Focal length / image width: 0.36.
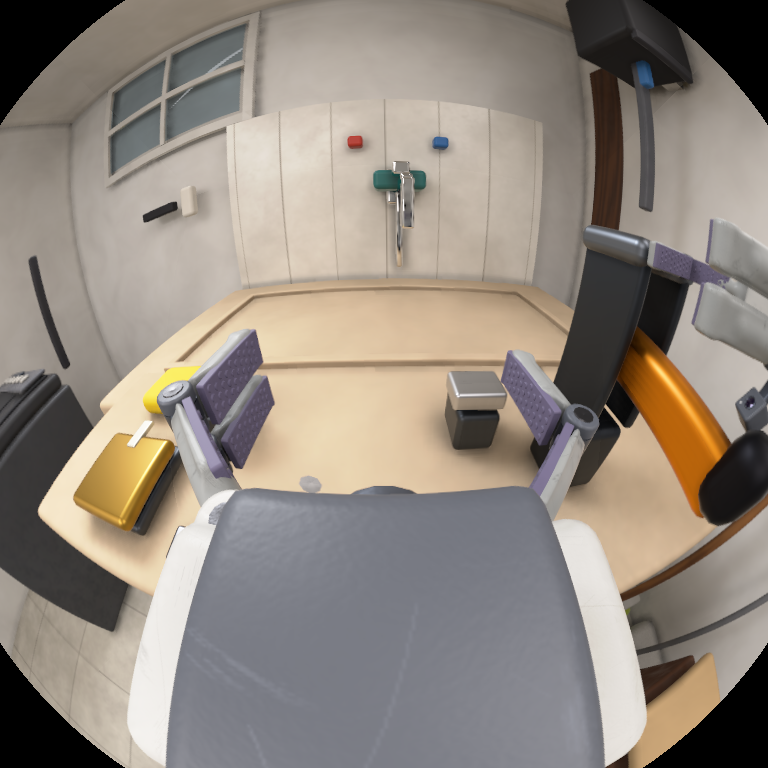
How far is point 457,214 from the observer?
1.00m

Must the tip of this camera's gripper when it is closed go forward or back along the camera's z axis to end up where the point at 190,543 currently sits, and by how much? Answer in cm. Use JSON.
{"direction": "back", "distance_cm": 9.8}

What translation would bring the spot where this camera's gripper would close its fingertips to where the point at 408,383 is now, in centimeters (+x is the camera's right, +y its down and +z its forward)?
(4.2, 0.8, 34.8)

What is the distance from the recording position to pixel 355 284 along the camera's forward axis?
105.9 cm

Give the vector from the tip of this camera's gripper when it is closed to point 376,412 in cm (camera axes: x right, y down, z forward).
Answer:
(-1.2, 5.1, 28.6)

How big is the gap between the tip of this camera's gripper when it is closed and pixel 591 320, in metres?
0.21

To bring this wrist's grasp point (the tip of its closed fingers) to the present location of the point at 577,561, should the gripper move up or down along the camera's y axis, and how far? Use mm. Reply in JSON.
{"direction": "down", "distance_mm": 37}

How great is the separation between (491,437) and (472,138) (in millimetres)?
1203

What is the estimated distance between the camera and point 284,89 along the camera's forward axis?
0.71 m

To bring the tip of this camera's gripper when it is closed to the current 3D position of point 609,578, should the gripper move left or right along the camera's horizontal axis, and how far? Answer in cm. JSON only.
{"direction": "right", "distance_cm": 3.7}

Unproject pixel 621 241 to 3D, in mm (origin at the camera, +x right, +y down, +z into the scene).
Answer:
(182, -109, 139)

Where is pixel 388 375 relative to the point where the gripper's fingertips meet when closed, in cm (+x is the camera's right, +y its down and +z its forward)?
(0.8, -0.7, 37.0)

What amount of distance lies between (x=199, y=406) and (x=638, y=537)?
0.43m

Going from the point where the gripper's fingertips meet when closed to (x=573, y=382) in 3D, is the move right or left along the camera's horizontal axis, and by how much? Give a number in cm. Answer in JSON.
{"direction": "right", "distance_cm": 19.2}

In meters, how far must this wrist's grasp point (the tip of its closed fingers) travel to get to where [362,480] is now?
0.22

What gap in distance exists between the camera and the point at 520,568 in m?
0.02

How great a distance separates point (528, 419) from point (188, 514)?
0.36 m

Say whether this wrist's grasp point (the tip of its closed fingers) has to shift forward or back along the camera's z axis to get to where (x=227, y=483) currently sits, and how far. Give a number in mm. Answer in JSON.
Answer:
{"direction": "back", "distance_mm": 77}

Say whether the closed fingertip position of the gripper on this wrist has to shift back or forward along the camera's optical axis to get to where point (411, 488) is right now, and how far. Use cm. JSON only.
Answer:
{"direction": "forward", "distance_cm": 17.2}

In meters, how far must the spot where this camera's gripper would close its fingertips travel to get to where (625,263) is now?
0.21
